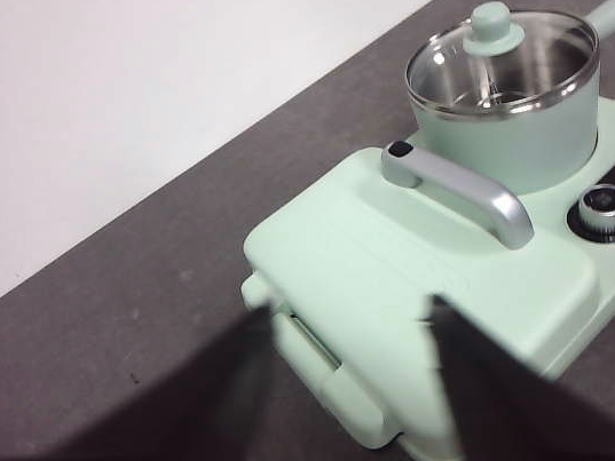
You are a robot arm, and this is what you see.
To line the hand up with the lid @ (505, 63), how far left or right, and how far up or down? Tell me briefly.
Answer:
You'd go 13.1 cm to the right and 1.4 cm up.
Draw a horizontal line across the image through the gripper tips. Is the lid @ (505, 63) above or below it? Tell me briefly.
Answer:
The lid @ (505, 63) appears above the gripper tips in the image.
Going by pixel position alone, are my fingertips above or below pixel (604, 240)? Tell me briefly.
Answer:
In the image, the fingertips are below pixel (604, 240).
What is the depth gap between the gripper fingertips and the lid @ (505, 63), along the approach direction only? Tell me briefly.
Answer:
Around 35.3 cm forward.
